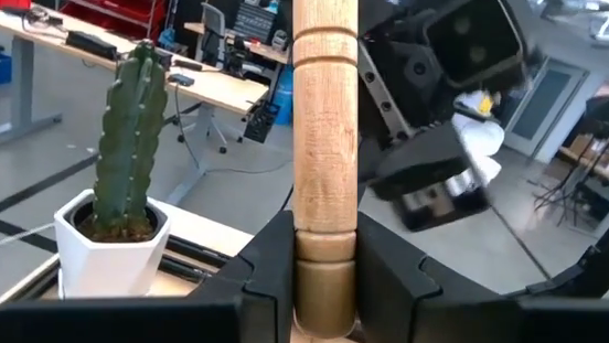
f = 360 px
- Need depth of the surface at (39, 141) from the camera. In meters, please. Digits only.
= 2.33
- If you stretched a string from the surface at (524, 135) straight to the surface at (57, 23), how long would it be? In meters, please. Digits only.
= 5.68
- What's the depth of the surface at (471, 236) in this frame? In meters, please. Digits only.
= 3.35
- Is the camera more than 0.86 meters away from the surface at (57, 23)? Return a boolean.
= true
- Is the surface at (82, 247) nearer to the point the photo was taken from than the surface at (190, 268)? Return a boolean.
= true
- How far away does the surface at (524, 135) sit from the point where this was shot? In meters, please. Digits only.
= 5.28
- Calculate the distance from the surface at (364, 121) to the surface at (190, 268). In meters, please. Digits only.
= 0.48
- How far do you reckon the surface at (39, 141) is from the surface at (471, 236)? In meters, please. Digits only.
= 3.58
